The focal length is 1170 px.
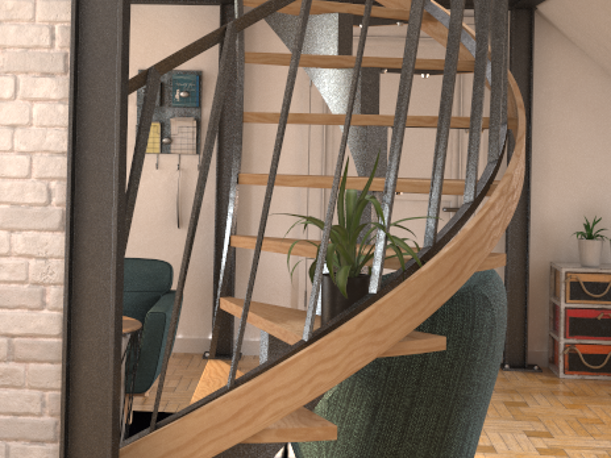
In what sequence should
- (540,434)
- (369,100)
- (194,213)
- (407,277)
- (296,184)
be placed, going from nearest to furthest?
1. (194,213)
2. (407,277)
3. (296,184)
4. (369,100)
5. (540,434)

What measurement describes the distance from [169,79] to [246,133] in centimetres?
64

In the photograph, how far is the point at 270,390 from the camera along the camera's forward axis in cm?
332

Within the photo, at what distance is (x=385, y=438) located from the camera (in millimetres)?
4612

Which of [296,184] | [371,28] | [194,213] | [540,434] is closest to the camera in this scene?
[194,213]

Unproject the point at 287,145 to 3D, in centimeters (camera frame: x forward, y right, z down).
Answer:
(785, -12, -56)

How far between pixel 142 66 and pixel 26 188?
479 cm

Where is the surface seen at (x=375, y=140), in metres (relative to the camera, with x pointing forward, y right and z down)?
(4.29, 0.26, -0.33)

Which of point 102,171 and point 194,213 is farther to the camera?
point 194,213

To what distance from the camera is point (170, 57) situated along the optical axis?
3.27 m

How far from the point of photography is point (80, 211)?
3.10 metres

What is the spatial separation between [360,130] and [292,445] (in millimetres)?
1354

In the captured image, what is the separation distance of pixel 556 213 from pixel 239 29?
4.95 metres

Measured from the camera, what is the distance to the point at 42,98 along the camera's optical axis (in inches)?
123

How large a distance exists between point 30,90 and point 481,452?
338 centimetres

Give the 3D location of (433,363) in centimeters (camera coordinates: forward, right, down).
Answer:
(455, 48, 51)

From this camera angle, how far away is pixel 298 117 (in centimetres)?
432

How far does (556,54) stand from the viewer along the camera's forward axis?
7788 mm

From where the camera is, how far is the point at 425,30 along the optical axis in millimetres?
5022

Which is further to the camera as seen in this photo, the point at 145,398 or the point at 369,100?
the point at 145,398

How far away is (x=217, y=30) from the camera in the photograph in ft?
10.7

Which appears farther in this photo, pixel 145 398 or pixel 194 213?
pixel 145 398

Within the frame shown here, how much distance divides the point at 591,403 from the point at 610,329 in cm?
79
